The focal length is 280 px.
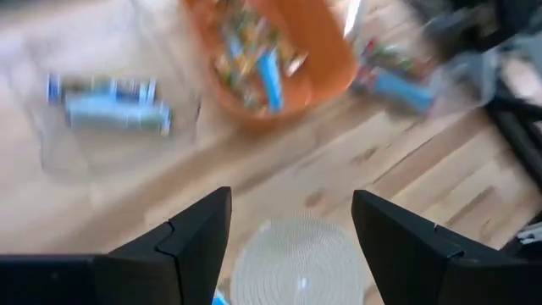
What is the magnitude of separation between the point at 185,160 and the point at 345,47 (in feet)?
0.908

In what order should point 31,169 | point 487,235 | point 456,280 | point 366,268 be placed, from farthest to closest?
point 487,235 > point 366,268 > point 31,169 > point 456,280

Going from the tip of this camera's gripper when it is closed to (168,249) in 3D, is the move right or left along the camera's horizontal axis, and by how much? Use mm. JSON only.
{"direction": "left", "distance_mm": 33}

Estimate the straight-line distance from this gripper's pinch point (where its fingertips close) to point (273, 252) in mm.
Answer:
312

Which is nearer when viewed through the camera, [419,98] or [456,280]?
[456,280]

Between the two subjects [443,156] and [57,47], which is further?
[443,156]

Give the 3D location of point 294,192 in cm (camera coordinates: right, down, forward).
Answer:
(3.3, 5.9, 43.1)

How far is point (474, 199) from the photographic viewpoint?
0.513 m

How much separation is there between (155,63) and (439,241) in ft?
1.482

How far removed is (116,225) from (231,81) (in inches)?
10.36

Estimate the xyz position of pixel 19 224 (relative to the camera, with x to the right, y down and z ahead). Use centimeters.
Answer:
(-31.1, 8.5, 33.3)

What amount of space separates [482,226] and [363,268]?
10.31 inches

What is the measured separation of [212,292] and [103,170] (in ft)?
1.172

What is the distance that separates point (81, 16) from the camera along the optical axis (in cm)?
40.9

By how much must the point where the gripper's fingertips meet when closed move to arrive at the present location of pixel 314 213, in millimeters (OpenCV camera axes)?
(55, 73, 321)

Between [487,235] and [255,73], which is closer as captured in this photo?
[255,73]

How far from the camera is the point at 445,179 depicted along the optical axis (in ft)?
1.664

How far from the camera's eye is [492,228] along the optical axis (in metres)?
0.508

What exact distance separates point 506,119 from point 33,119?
81.3 cm

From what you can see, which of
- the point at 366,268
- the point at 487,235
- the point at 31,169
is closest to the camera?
the point at 31,169

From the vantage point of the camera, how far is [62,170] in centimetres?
35.7

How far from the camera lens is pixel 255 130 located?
1.432 ft

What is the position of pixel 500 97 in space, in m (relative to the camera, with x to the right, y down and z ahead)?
(0.461, -0.116, 0.548)

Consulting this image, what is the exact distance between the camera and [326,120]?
1.553ft

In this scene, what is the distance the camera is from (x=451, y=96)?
0.555m

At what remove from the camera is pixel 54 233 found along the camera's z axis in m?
0.341

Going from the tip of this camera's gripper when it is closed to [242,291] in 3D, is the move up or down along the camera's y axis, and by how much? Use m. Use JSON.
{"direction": "down", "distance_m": 0.169}
